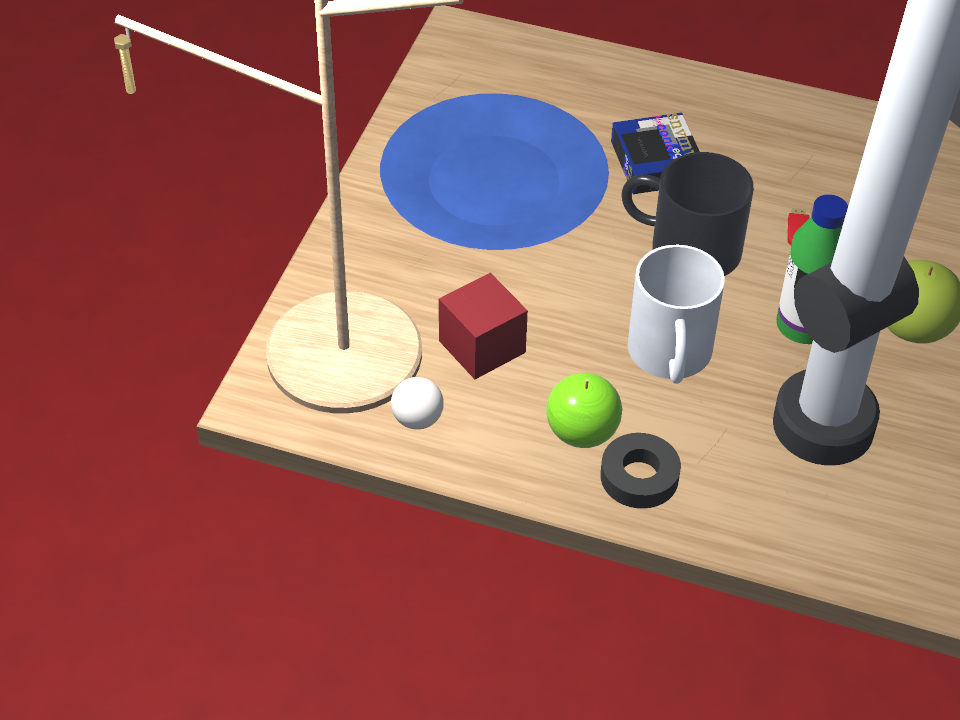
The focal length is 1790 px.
Could you check which is nearer to the camera, the mug at [699, 193] or the bolt at [123, 47]?
Answer:
the bolt
Pixel [542, 19] farther than the plate at [494, 171] by?
Answer:
Looks like 137 cm.
Compared with the box at [651, 145], is pixel [159, 250] closer to the camera?
Answer:
no
